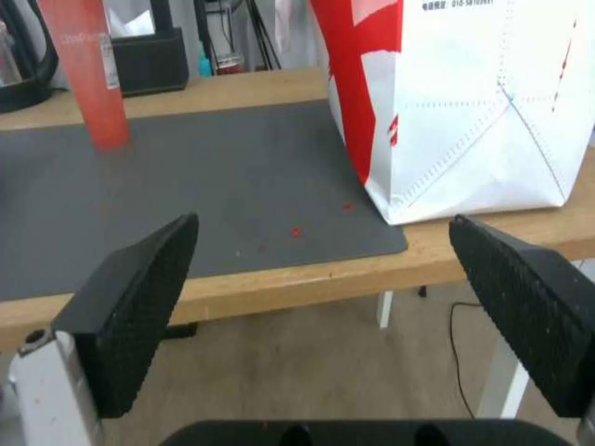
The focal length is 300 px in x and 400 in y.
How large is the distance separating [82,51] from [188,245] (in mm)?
466

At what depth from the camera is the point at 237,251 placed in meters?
0.31

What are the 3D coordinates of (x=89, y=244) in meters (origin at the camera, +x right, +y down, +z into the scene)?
(-0.225, 0.020, 0.323)

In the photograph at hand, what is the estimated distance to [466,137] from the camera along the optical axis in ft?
0.93

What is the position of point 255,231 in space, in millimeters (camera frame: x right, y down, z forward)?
(-46, 9, 329)

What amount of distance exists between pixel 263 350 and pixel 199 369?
0.740 ft

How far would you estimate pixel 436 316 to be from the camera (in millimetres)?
1223

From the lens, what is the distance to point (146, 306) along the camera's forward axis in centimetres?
8.3

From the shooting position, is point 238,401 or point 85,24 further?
point 238,401

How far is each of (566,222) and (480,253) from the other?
0.29 metres

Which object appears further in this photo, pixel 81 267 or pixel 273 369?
pixel 273 369

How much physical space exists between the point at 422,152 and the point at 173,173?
1.074ft

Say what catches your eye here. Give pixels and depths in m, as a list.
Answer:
- red cup (87, 75): 0.450 m
- takeout bag (471, 104): 0.274 m

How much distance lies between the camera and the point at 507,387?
52.0cm

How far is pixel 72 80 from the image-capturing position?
45.3 centimetres

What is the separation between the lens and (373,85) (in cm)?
28.8

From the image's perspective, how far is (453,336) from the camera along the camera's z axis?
1.16m

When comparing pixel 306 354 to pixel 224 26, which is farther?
pixel 224 26
